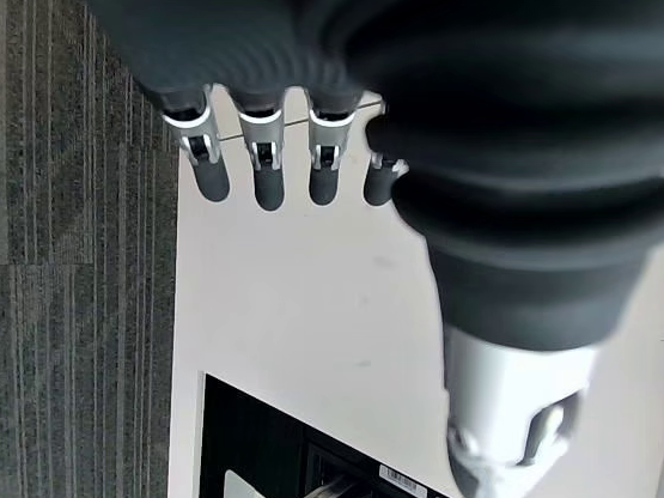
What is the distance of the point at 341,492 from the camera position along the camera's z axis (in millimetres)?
416

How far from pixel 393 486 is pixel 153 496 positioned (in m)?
0.584

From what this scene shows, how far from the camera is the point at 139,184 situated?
0.647m

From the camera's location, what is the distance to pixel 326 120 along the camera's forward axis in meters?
0.136

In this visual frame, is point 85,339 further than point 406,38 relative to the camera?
Yes

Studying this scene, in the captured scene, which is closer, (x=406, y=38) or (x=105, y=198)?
(x=406, y=38)

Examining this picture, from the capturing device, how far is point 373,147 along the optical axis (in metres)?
0.062

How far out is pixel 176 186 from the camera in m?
0.695

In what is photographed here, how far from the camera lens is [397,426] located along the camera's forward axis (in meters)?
0.387

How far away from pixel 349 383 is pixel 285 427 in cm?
14.2

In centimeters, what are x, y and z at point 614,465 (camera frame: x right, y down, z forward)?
(20.8, 15.9, 26.8)

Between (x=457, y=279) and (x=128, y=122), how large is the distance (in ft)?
2.336

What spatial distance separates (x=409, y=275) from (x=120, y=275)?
0.509 m

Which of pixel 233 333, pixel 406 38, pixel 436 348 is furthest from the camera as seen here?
pixel 233 333

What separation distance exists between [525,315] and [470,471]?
1.30 inches

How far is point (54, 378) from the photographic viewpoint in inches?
22.35

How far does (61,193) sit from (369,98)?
48.0 cm

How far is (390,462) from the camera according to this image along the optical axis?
39.1 cm

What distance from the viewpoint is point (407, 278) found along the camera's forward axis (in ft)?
1.272

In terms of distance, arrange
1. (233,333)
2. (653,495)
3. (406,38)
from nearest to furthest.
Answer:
(406,38) < (653,495) < (233,333)

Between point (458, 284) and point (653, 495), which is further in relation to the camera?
point (653, 495)

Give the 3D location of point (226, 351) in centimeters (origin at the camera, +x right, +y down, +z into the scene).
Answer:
(-17.5, 16.9, 59.8)

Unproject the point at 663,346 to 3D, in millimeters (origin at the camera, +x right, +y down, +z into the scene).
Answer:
(225, 67, 255)
